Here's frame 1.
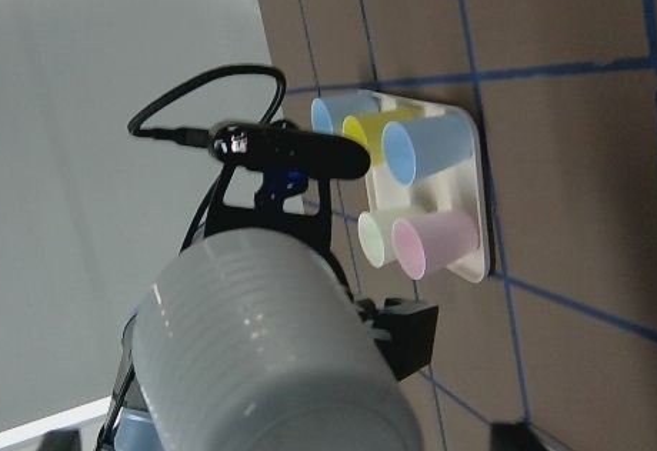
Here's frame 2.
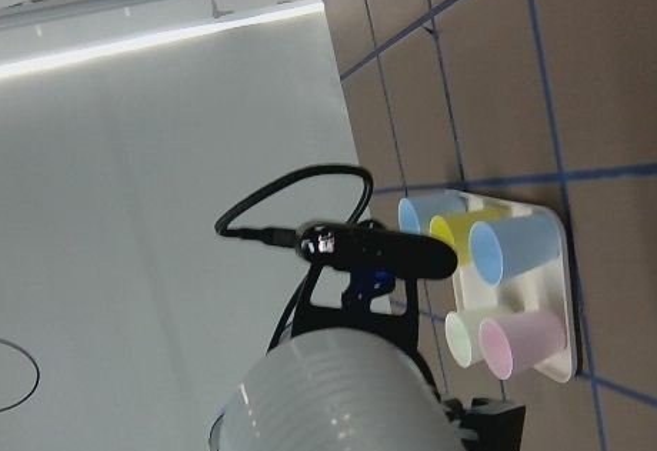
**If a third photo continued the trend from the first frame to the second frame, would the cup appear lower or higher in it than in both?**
Lower

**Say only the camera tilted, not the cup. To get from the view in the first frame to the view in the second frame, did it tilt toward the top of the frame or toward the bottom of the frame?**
Toward the top of the frame

